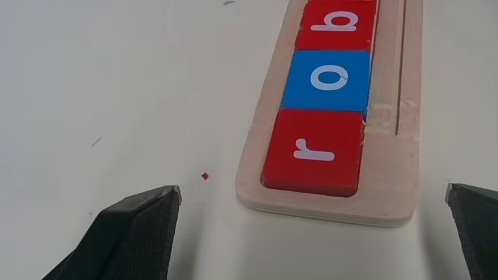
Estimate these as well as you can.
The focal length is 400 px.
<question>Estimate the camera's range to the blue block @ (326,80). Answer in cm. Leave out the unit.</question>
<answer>13.8</answer>
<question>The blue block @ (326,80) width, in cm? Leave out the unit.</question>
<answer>2.9</answer>
